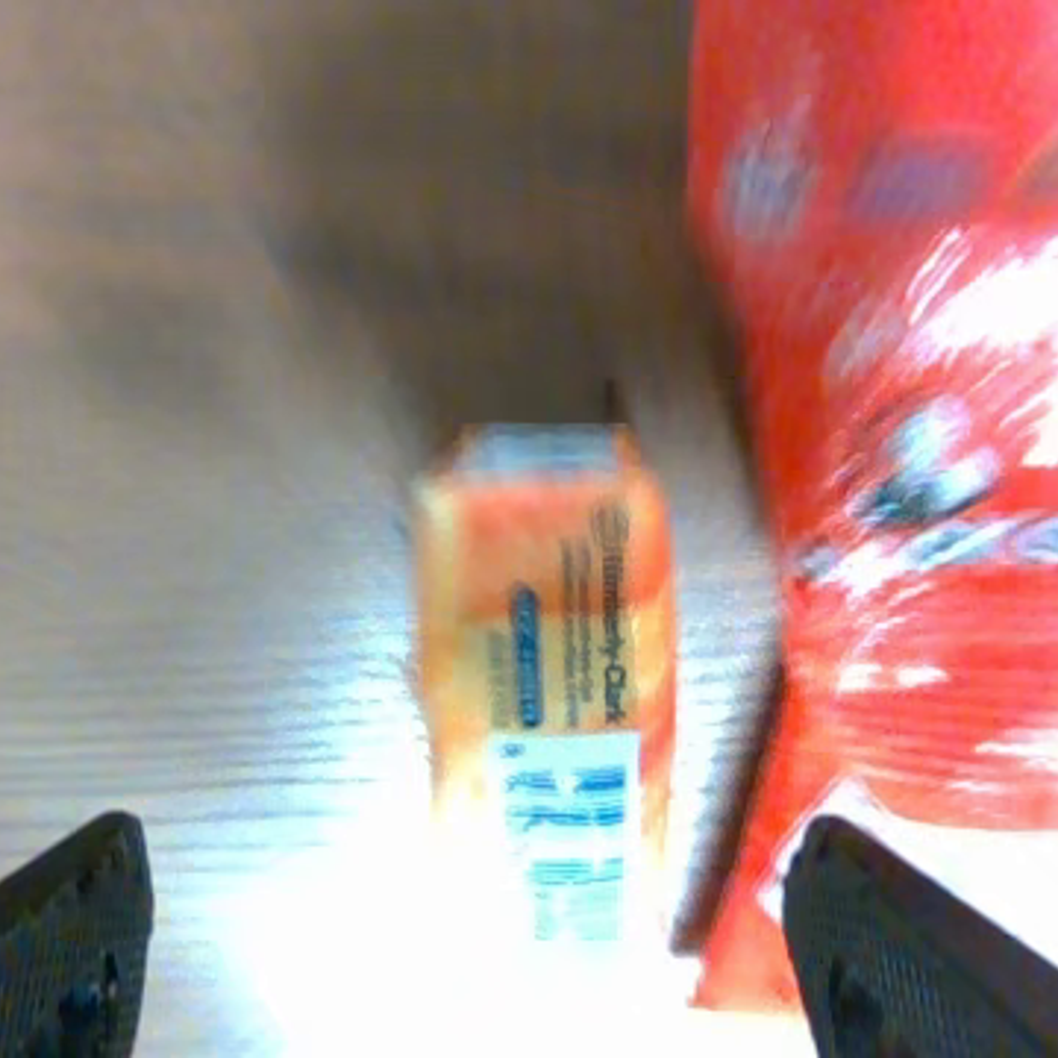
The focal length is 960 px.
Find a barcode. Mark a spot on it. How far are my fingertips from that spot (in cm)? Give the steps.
Where the fingertips would meet: at (450, 868), depth ≈ 9.5 cm
Barcode: at (565, 777), depth ≈ 9.5 cm
Ahead = object depth − fingertip depth = 9.5 − 9.5 = 0.0 cm
Right of the fingertips ≈ 1.1 cm
Down from the fingertips ≈ -0.9 cm
Straight-line distance = √(ahead² + right² + down²) = √(0.0² + 1.1² + (-0.9)²) = 1.4 cm
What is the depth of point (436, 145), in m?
0.133
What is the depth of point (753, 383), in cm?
11.4
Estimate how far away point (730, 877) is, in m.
0.154
